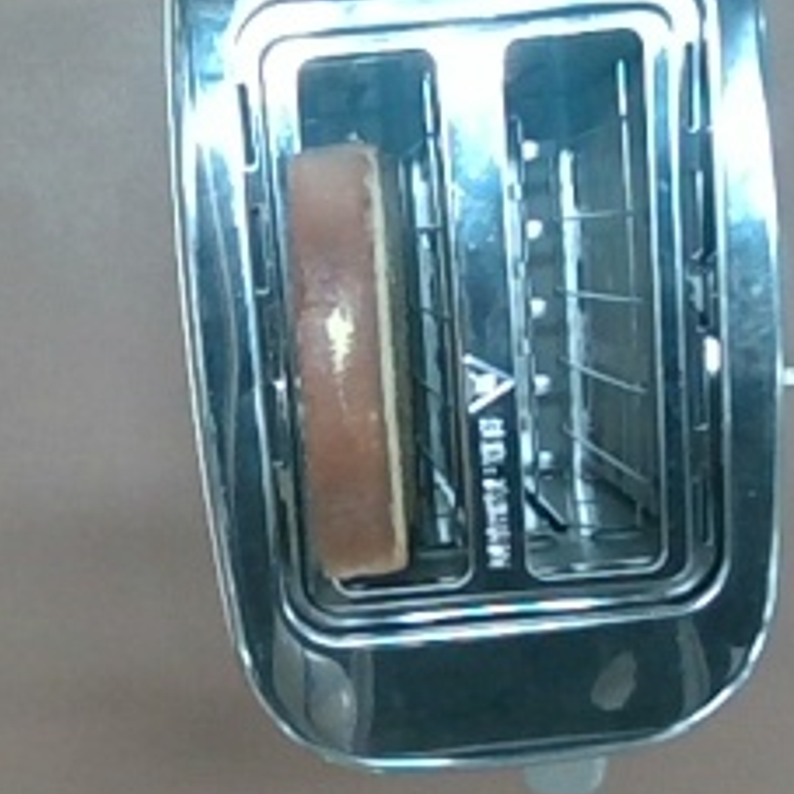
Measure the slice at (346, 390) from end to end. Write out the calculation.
Real span ≈ 10.0 cm
Edge pixels: (328, 149), (361, 578)
Span in pixels = √((361 - 328)² + (578 - 149)²) = 430 px
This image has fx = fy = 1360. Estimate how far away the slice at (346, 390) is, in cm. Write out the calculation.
Distance = focal length × real span / span in pixels = 1360 × 10.0 / 430 = 31.6 cm
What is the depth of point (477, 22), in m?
0.336
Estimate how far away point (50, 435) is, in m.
0.542
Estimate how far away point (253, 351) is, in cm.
35.4
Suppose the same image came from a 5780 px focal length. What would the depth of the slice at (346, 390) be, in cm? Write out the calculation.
Distance = focal length × real span / span in pixels = 5780 × 10.0 / 430 = 134.4 cm
